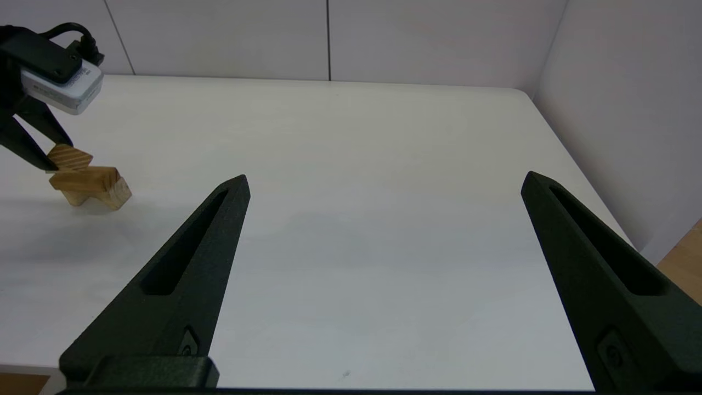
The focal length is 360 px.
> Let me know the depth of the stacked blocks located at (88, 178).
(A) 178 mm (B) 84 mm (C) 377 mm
C
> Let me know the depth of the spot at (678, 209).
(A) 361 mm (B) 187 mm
A
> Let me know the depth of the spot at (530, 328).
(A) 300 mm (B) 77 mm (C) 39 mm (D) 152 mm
A
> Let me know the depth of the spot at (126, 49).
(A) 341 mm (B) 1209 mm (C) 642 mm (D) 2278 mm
C
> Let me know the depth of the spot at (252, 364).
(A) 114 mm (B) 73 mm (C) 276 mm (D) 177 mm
C
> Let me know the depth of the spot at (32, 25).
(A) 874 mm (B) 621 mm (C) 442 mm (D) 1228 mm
B
